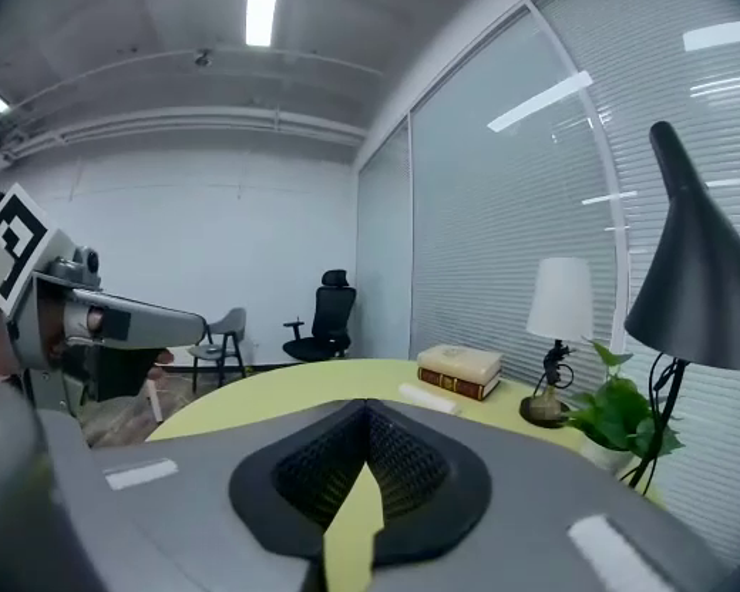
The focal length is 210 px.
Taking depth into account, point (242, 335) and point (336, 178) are seven feet apart.
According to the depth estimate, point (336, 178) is eight feet from the camera.
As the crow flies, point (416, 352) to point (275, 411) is three feet.
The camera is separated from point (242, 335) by six feet.
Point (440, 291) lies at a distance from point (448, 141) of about three feet.
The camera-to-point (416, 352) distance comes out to four feet.
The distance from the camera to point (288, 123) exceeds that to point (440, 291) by two feet.
